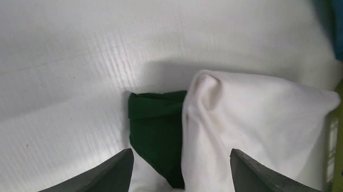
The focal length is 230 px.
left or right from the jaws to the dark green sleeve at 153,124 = left
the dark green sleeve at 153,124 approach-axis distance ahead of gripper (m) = 0.057
